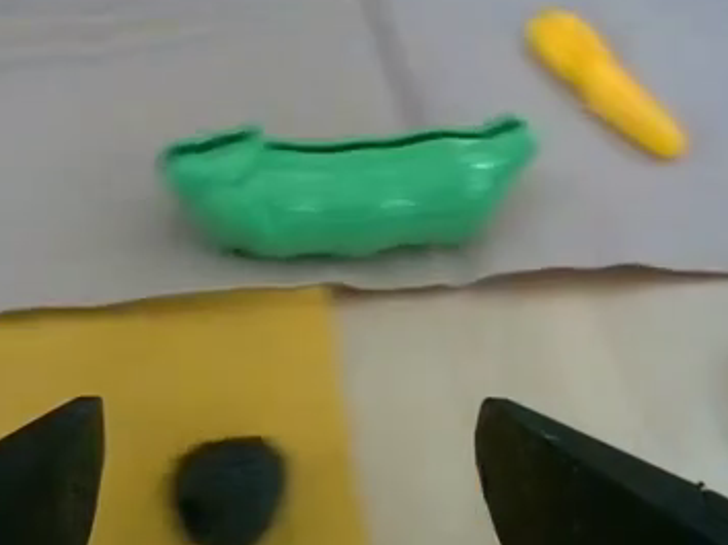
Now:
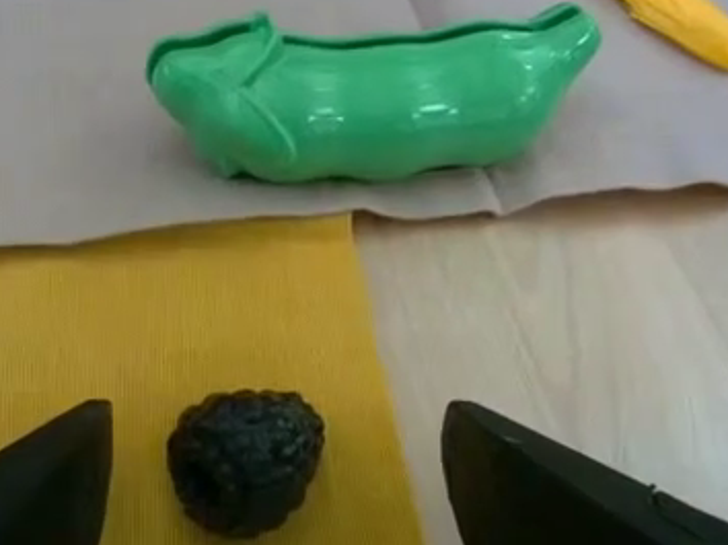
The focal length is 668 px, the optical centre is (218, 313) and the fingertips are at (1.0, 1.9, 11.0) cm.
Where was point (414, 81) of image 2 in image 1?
[381, 179]
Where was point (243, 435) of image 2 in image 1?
[226, 473]
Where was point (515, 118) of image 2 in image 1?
[465, 209]
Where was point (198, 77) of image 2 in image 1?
[200, 175]
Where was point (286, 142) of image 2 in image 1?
[271, 228]
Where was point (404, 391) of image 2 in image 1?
[362, 436]
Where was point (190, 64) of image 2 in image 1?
[194, 165]
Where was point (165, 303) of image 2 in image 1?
[167, 359]
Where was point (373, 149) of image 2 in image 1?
[345, 233]
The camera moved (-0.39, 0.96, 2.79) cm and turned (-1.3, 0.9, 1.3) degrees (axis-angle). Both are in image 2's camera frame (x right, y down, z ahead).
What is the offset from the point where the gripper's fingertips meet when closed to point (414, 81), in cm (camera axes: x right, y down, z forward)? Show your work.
In image 1: (381, 179)
Lens distortion: small
Without the rotation = (381, 179) rotated by (1.3, -0.9, -1.3) degrees = (367, 160)
Parallax in y = 160 - 81 = 79 px
Pixels from centre = 160 - 313 = -153 px
Depth = (focal length * move down - pixels from centre * move ahead) / parallax = (668 * 0.96 - (-153) * 2.79) / 79 = (641.28 - (-426.87)) / 79 = 1068.15 / 79 = 13.5 cm
Right of the camera = (x - centre x) * depth / focal length = (414 - 218) * 13.5 / 668 = 4.0 cm
Down from the camera = (y - centre y) * depth / focal length = (81 - 313) * 13.5 / 668 = -4.7 cm
From the fingertips = (right, down, depth) - fingertips = (4.0, -4.7, 13.5) - (1.0, 1.9, 11.0) = (3.0, -6.6, 2.5) cm
Would the fingertips close on that exact spot? no
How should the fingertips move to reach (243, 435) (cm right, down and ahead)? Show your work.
In image 1: (226, 473)
Lens distortion: small
Without the rotation = (226, 473) rotated by (1.3, -0.9, -1.3) degrees = (219, 457)
Parallax in x = 219 - 243 = -24 px
Pixels from centre = 219 - 218 = 1 px
Depth = (focal length * move right - pixels from centre * move ahead) / parallax = (668 * (-0.39) - 1 * 2.79) / (-24) = (-260.52 - 2.79) / (-24) = -263.31 / (-24) = 11.0 cm
Right of the camera = (x - centre x) * depth / focal length = (243 - 218) * 11.0 / 668 = 0.4 cm
Down from the camera = (y - centre y) * depth / focal length = (435 - 313) * 11.0 / 668 = 2.0 cm
From the fingertips = (right, down, depth) - fingertips = (0.4, 2.0, 11.0) - (1.0, 1.9, 11.0) = (-0.6, 0.1, 0.0) cm
Would the fingertips close on that exact spot? yes
